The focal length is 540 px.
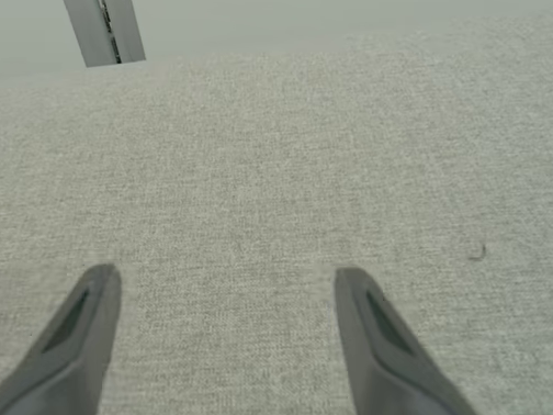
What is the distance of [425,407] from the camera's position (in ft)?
0.253

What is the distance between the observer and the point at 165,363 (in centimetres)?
15.9

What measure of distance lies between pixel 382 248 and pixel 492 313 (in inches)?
1.57

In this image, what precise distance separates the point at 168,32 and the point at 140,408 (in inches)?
21.99

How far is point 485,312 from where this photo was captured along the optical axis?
170 millimetres

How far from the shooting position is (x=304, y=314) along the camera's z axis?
0.561 ft

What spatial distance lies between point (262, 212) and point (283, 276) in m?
0.034

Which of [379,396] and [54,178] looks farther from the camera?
[54,178]

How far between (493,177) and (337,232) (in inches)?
2.63

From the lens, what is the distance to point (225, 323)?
16.9 centimetres

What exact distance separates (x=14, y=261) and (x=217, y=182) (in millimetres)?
86

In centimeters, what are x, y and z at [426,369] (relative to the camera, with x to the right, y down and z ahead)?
(2.2, 2.4, 8.3)

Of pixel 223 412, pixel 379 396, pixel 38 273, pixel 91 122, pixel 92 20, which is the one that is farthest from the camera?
pixel 92 20

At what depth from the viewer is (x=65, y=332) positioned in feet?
0.269

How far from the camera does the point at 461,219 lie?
0.201 meters

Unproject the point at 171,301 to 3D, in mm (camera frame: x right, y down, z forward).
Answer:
(-35, 31, 177)

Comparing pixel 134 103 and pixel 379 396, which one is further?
pixel 134 103

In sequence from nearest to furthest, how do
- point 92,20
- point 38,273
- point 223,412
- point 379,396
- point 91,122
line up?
point 379,396 < point 223,412 < point 38,273 < point 91,122 < point 92,20

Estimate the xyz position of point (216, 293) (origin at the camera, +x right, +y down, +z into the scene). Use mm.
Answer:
(-20, 29, 179)

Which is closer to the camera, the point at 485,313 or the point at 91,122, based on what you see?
the point at 485,313

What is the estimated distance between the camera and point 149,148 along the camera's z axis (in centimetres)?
25.1

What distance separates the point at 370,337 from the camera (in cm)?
8.9

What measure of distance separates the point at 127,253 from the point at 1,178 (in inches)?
3.60
